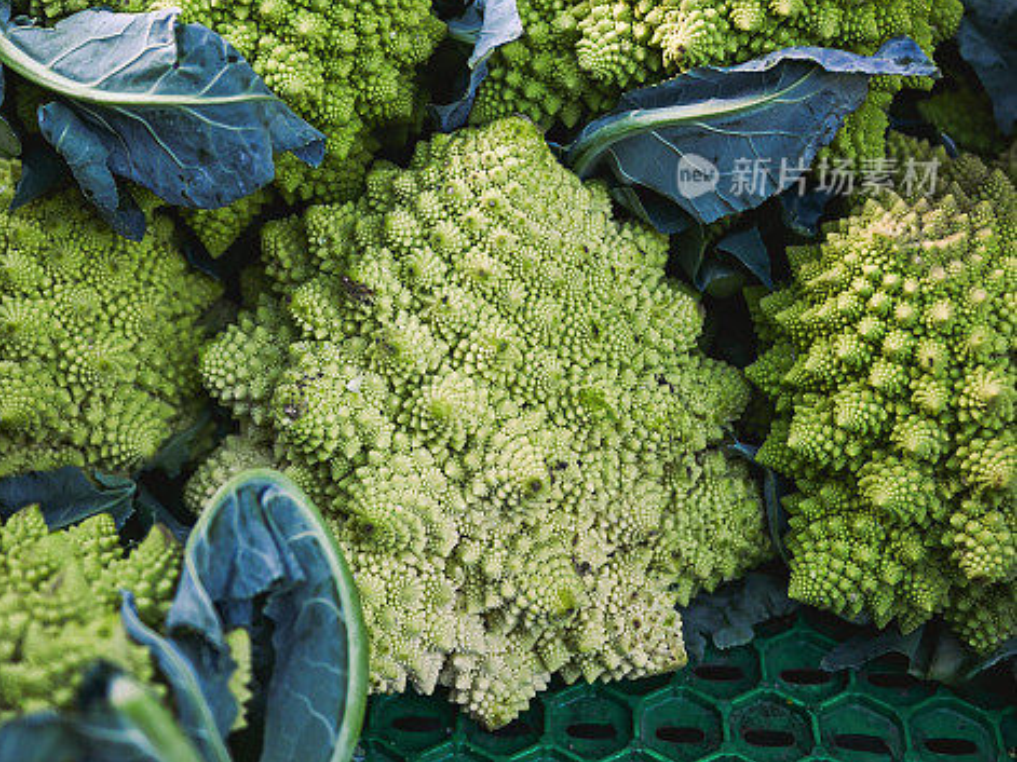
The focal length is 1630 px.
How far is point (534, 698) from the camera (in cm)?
56.0
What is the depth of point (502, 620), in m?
0.549
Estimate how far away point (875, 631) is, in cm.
57.1
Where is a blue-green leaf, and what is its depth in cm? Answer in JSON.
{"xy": [735, 128], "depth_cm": 55.8}
